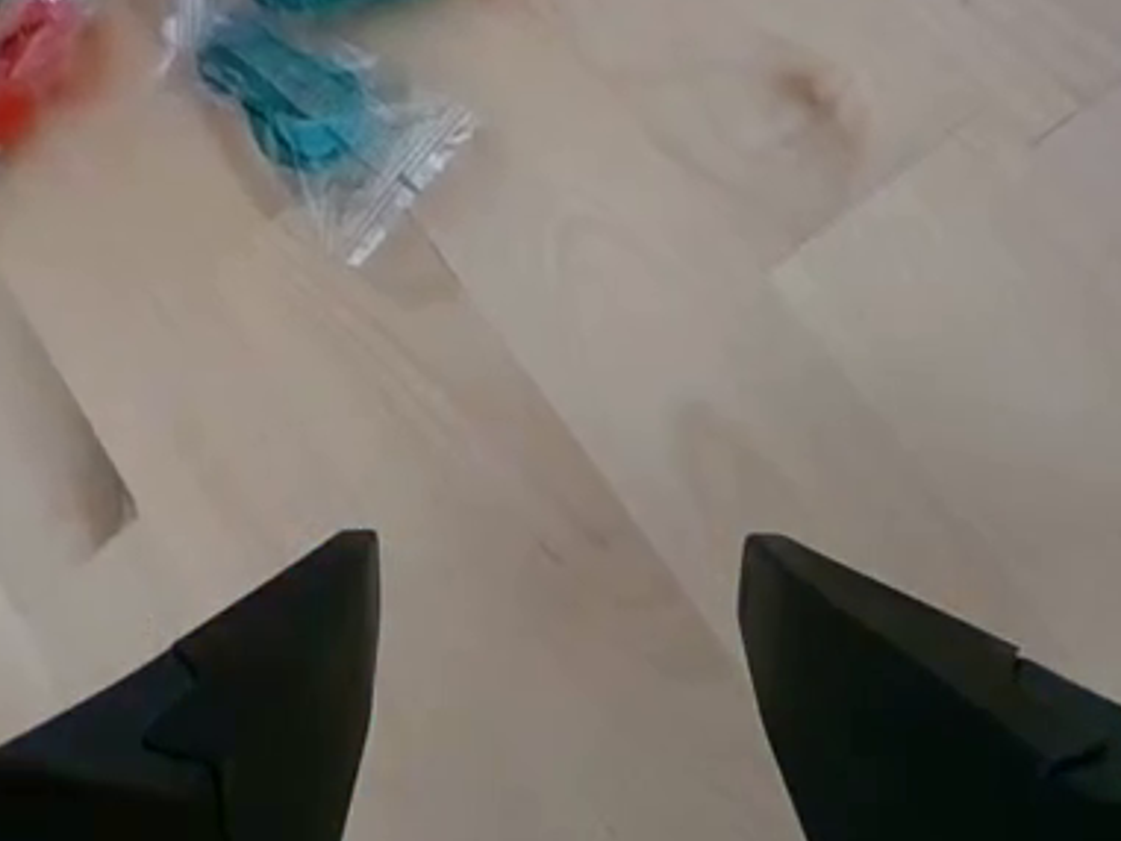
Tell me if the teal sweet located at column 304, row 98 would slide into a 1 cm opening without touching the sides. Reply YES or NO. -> NO
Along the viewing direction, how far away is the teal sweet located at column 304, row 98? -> 19.9 cm
